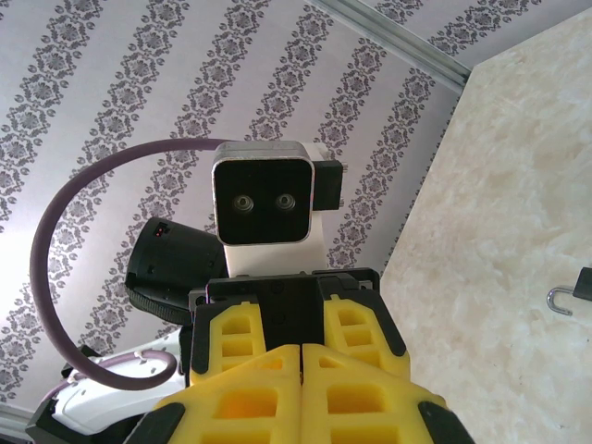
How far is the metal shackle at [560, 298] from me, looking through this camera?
38.3 centimeters
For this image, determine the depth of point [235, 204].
15.6 centimeters
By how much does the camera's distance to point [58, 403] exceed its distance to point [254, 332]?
22.3 centimeters
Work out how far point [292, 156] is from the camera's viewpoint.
14.9 centimeters
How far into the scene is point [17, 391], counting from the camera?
70.7 centimeters
